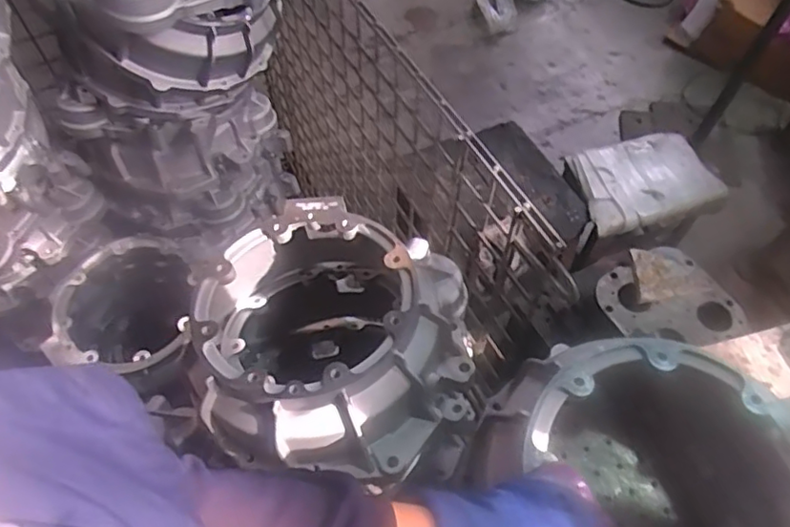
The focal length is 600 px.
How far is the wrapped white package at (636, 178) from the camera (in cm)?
145.6
